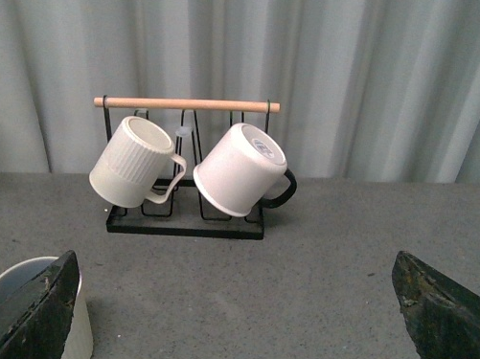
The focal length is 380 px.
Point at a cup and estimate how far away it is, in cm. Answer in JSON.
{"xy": [137, 151], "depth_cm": 46.0}
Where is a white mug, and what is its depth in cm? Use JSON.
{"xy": [78, 345], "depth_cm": 34.5}
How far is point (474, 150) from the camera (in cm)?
66.3
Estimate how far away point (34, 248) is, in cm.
52.1
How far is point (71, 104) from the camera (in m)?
0.640
